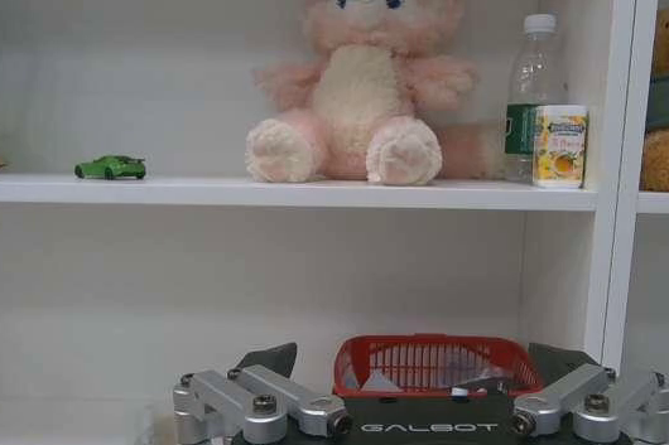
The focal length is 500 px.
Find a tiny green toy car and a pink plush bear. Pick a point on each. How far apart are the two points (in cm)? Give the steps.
Tiny green toy car: pixel (110, 168), depth: about 50.5 cm
Pink plush bear: pixel (364, 69), depth: about 54.9 cm
Difference in the image plane: about 28.1 cm
Depth difference = 54.9 - 50.5 = 4.4 cm
Total distance = sqrt(difference in the image plane^2 + depth difference^2) = sqrt(28.1^2 + 4.4^2) = 28.4 cm
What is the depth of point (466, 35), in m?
0.66
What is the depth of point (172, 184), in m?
0.47
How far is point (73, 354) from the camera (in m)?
0.75
